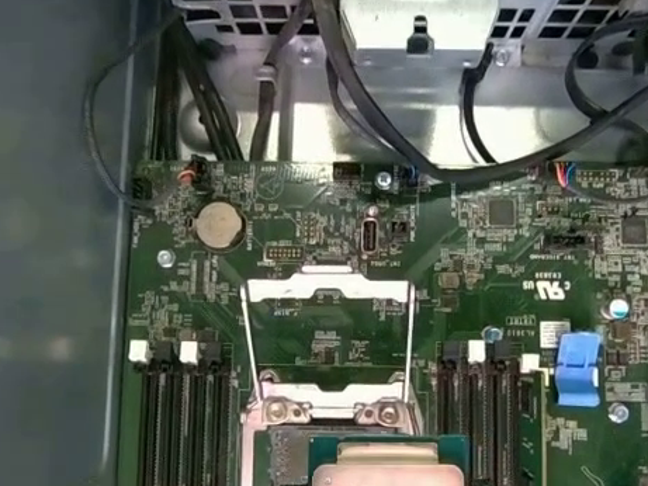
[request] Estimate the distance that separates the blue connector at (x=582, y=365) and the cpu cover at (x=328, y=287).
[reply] 11.2cm
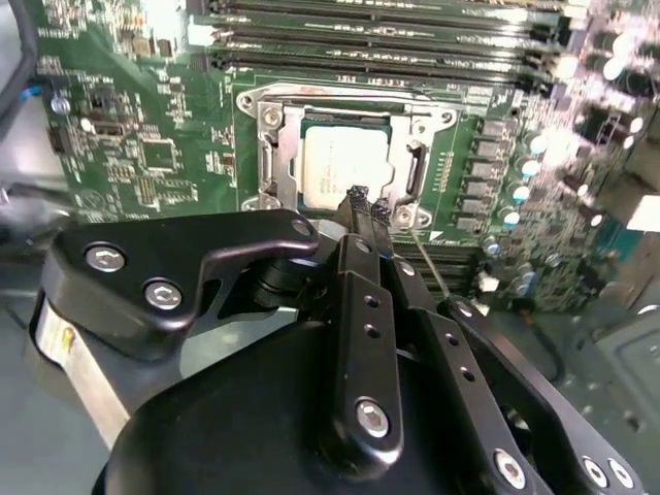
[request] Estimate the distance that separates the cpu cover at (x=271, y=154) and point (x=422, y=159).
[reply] 7.4cm
